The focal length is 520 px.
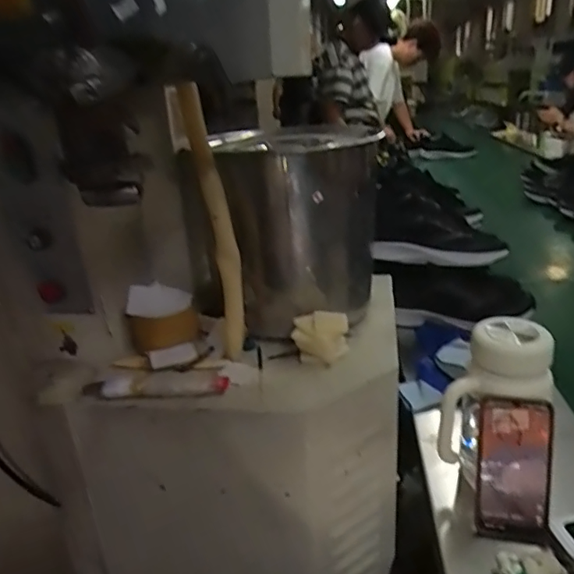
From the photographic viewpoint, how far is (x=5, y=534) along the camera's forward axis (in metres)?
1.21

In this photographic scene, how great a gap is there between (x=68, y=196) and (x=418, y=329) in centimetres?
71.9

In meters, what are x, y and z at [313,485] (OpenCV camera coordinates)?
(0.030, 0.224, 0.591)

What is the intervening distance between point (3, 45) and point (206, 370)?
44.2cm

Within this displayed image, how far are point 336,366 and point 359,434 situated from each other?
0.268 feet

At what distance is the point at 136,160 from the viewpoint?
1.070 feet

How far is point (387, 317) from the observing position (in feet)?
2.36

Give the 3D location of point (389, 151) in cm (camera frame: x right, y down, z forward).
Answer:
(43.5, -57.3, 221.6)

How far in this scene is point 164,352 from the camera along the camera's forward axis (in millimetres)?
650

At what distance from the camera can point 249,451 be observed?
568 mm

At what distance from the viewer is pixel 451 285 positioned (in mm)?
1034

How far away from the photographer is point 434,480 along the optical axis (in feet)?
2.25

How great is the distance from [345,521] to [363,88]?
207.8 cm

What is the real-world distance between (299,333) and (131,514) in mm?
347

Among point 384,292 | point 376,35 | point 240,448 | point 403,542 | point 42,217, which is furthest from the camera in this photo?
point 376,35

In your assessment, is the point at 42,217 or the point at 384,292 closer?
the point at 42,217

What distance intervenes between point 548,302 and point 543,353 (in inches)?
34.24

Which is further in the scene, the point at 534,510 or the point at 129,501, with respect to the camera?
the point at 129,501

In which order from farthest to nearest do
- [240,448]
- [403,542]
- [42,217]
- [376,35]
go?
[376,35] > [403,542] > [42,217] > [240,448]

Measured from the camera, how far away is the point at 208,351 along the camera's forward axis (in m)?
0.66

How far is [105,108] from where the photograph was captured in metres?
0.29

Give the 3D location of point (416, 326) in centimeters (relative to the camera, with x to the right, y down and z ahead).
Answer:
(26.4, 8.0, 106.8)

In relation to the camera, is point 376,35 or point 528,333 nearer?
point 528,333
